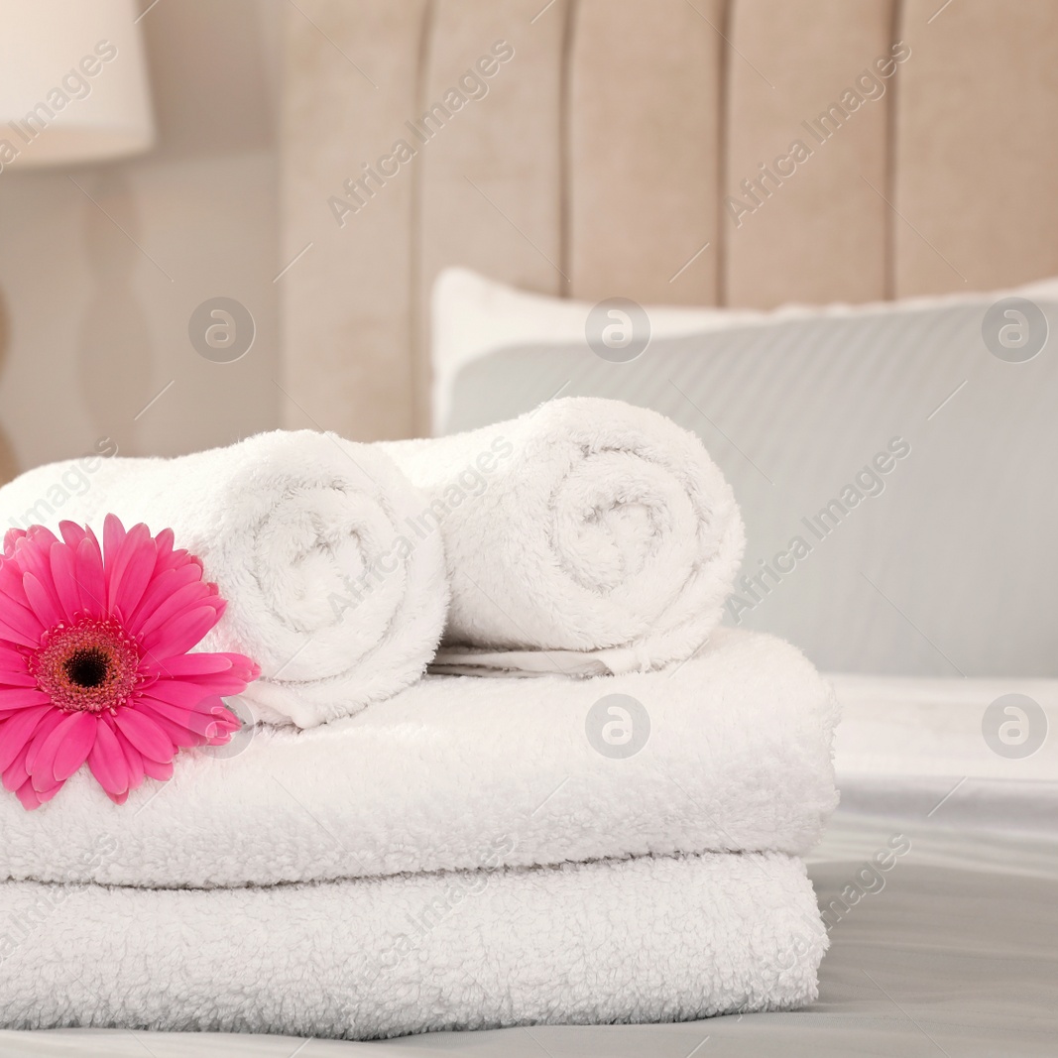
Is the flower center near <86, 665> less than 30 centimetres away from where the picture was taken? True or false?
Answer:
False.
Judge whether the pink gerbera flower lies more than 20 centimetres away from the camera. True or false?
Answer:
True.
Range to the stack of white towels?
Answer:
59.7 centimetres.
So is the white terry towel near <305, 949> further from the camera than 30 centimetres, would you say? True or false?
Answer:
True.
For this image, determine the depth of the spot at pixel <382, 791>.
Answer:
59.3 centimetres.
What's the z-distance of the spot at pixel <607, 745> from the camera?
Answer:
60.2 centimetres.
